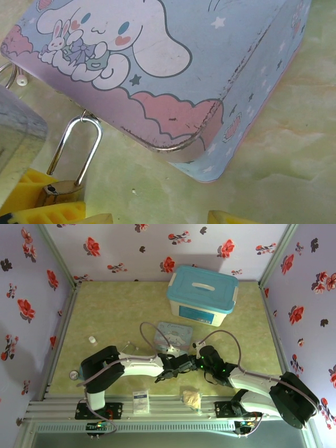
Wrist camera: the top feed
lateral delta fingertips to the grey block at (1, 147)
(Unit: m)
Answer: 0.051m left.
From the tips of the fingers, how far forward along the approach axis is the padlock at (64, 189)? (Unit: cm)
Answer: About 5.7cm along the axis.
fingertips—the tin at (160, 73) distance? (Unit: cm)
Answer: The fingertips are 6.3cm from the tin at (160, 73).
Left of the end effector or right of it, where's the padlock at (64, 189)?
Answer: Looks like left.
